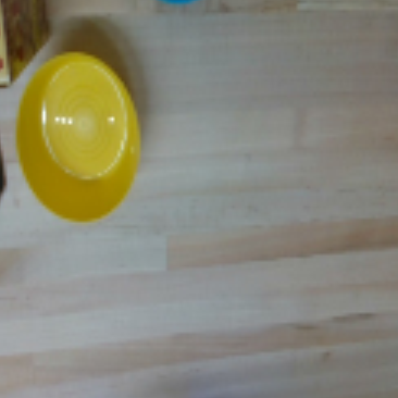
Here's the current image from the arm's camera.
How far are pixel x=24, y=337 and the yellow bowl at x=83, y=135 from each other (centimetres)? My estimate is 20.4 centimetres.
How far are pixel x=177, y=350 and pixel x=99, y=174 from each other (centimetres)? My estimate is 20.6 centimetres.
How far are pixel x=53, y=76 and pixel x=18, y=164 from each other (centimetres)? My estimate is 8.2 centimetres.
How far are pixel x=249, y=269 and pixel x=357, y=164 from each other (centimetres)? My estimate is 15.8 centimetres.
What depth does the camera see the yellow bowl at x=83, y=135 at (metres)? It's 0.419 metres away.
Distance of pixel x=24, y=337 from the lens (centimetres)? I'd say 48.2 centimetres.
